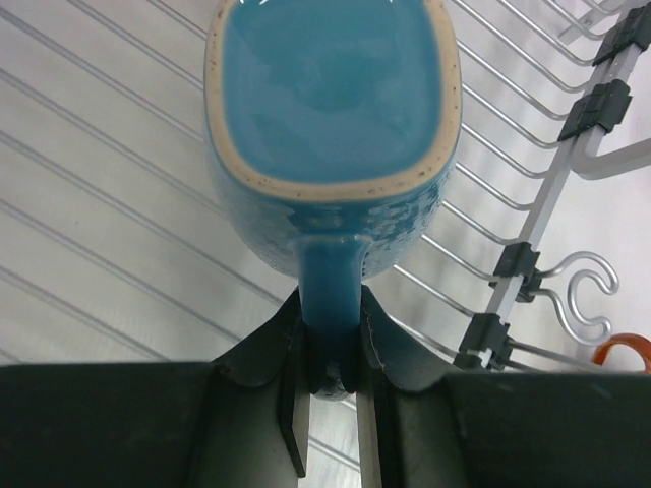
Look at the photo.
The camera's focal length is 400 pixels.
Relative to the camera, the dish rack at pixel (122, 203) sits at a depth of 21 centimetres.
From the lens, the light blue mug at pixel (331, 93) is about 8 centimetres away.
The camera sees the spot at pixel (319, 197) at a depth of 8 centimetres.
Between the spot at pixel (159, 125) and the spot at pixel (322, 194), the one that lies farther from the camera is the spot at pixel (159, 125).
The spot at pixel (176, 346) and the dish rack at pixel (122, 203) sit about 8 centimetres from each other.
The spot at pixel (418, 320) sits 25 centimetres from the camera.
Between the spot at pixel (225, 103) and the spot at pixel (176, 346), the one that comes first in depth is the spot at pixel (225, 103).
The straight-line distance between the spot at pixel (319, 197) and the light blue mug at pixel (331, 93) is 2 centimetres.
